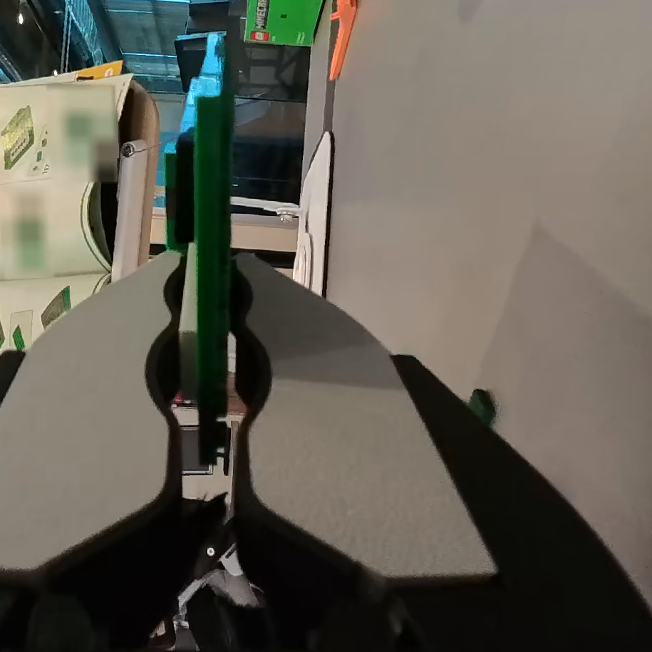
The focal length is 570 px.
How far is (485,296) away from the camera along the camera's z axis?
176 mm

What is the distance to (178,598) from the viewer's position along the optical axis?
476 mm

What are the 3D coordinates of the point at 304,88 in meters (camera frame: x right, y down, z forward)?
(-0.191, -1.603, 3.828)

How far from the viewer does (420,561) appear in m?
0.070

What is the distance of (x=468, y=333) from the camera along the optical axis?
0.186m

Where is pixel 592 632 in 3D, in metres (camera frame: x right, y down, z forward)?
(0.025, 0.031, 0.067)

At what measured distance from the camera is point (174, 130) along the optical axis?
3923mm

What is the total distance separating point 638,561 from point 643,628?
0.159ft

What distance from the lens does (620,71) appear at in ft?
0.410

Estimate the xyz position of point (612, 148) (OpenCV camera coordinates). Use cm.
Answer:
(5.3, -3.5, 12.6)

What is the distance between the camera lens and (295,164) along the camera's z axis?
13.342 feet

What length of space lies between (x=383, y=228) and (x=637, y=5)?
6.83 inches

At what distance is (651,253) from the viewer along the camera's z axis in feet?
0.374

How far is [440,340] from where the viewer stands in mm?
206
